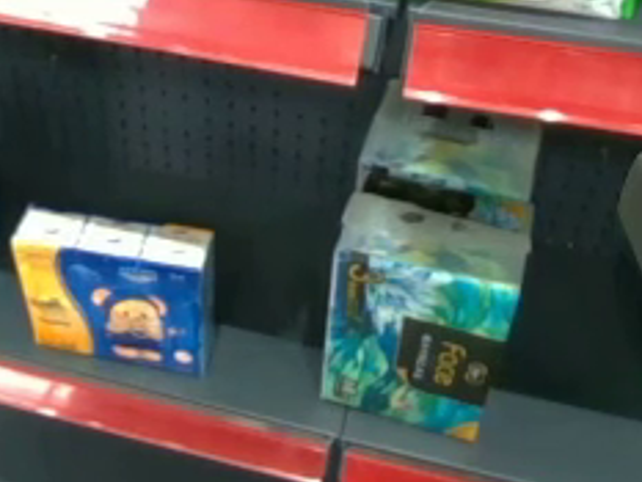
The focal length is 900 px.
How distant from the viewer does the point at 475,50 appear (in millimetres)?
478

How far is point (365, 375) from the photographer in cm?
73.1

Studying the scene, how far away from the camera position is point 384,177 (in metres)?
0.696

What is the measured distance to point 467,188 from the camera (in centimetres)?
69.1

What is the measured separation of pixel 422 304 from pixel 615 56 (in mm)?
246

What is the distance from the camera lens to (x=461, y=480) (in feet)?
2.408

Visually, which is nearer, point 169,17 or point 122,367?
point 169,17

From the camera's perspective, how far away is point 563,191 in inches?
34.02

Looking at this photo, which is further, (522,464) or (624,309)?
(624,309)

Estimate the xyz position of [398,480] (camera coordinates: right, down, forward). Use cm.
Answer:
(6.0, 19.1, 73.5)

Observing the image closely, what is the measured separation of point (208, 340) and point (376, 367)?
0.468ft

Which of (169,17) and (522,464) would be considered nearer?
(169,17)

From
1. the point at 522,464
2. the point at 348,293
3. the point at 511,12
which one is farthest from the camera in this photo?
the point at 522,464

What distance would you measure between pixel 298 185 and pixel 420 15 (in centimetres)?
44.2

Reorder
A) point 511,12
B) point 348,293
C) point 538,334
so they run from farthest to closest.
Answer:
point 538,334
point 348,293
point 511,12

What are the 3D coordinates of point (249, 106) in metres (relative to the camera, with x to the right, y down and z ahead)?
(-0.070, -0.130, 0.869)

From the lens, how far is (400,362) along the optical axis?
70.7 cm

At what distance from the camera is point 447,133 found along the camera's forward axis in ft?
2.406

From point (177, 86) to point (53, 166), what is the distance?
16.7 centimetres

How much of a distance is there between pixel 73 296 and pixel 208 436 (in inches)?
6.34

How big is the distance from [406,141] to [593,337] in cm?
27.3

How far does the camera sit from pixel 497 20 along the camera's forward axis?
0.474 meters

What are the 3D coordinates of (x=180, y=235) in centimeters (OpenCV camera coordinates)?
(-11.0, -0.4, 70.1)
